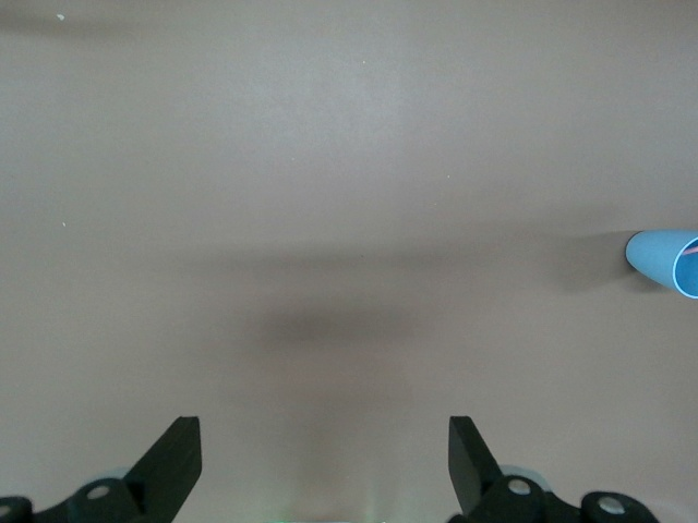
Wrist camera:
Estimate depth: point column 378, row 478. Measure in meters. Around 0.647 meters.
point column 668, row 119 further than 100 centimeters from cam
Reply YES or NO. NO.
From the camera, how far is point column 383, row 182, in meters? Around 0.534 meters.
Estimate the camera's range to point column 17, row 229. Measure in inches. Around 20.9 inches.
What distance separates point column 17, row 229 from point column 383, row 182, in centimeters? Around 46.7 centimeters.
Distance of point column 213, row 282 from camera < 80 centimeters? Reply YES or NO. YES.
